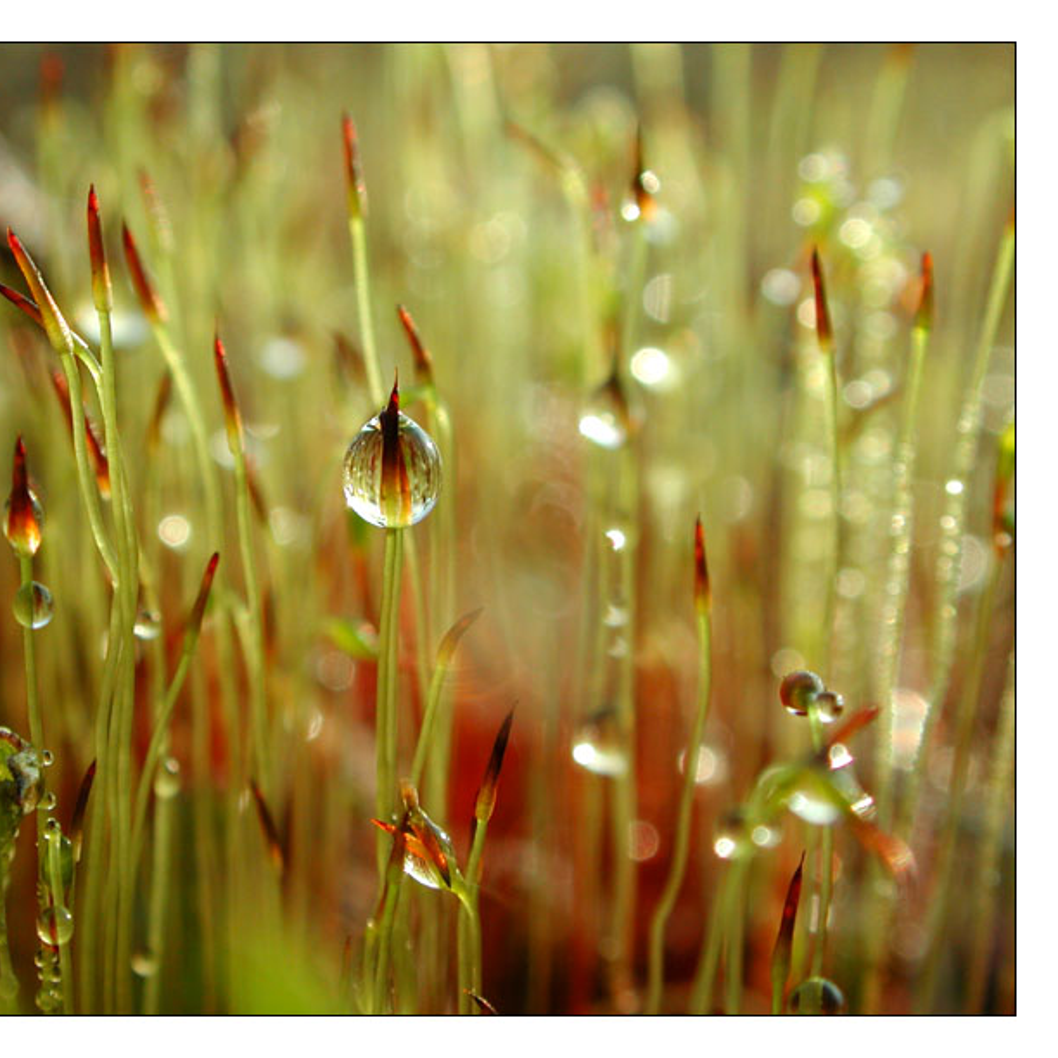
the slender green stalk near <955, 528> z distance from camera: 4.3 cm
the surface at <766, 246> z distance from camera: 6.3 cm
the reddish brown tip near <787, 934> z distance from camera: 3.8 cm
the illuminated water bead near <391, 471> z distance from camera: 3.6 cm
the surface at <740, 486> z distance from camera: 5.8 cm
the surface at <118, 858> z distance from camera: 3.9 cm
